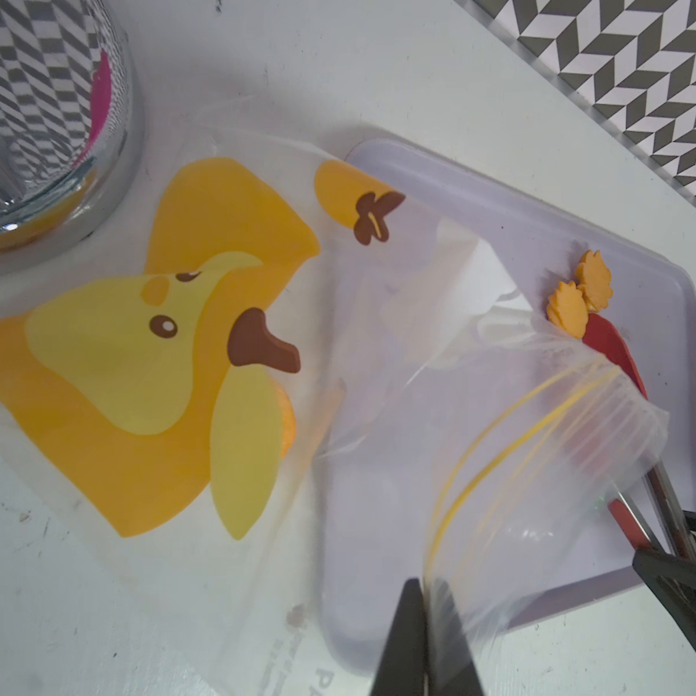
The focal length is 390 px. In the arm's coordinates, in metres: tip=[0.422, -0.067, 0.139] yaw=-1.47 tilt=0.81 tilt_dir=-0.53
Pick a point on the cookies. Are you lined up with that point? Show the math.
Cookies: at (573, 296)
Spot straight below the gripper: (274, 506)
Gap right in the picture ≈ 0.223 m
Gap up in the picture ≈ 0.132 m
Picture right, in the arm's axes = (cos(yaw), sin(yaw)) = (cos(-1.47), sin(-1.47)) = (0.101, -0.995)
Picture up, in the arm's axes = (-sin(yaw), cos(yaw)) = (0.995, 0.101)
Move = gap right × picture right + gap up × picture up = 0.223 × (0.101, -0.995) + 0.132 × (0.995, 0.101) = (0.154, -0.209) m
Goal = tip + move = (0.422, -0.067) + (0.154, -0.209) = (0.576, -0.276) m
Length of the move = √(0.154² + (-0.209)²) = 0.260 m
Lined up (within 0.02 m)? 0.260 ≥ 0.02, so no
